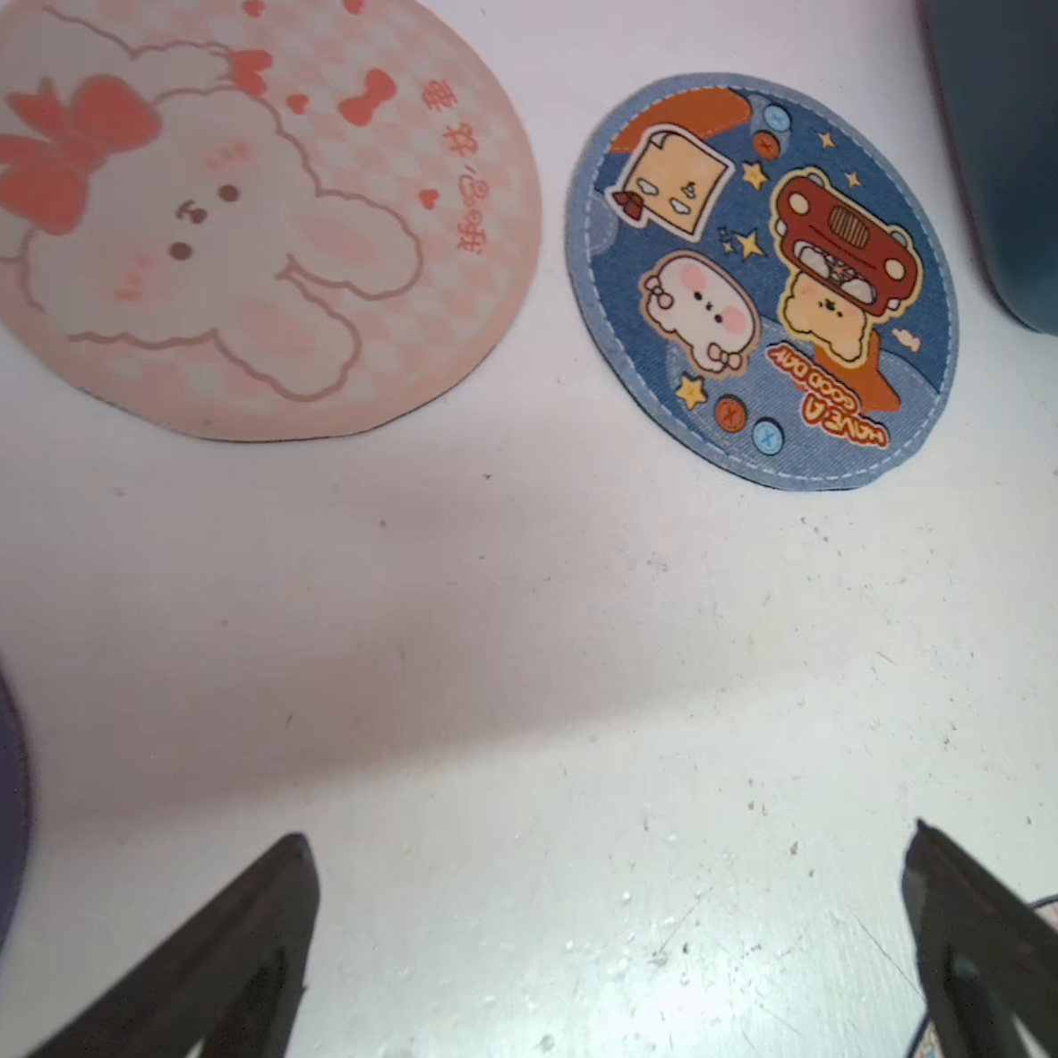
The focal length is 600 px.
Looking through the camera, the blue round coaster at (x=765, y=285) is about 0.250 metres away.
